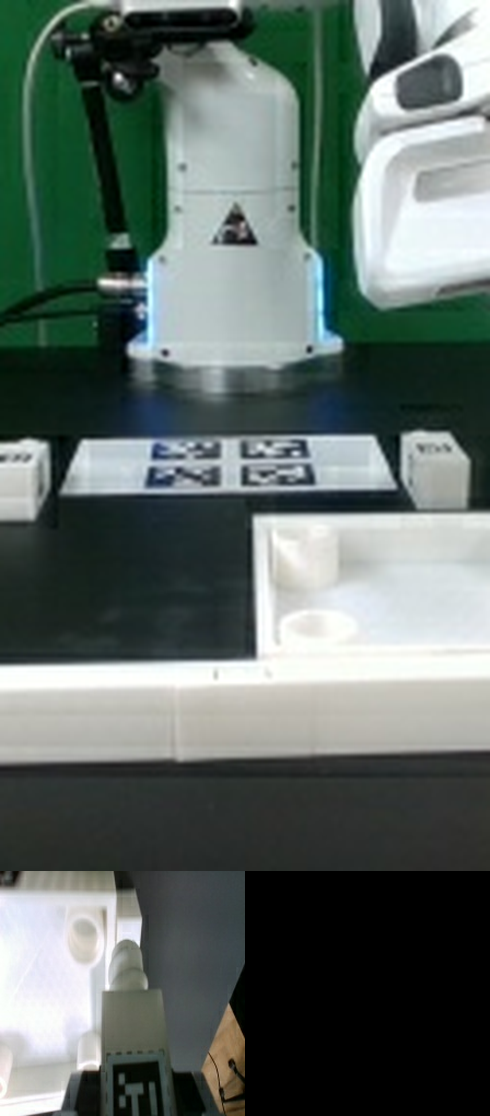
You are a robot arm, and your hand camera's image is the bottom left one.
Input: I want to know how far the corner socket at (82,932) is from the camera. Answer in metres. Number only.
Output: 0.153
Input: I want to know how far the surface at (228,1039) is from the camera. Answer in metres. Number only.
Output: 1.552
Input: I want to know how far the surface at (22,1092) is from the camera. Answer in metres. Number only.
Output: 0.231
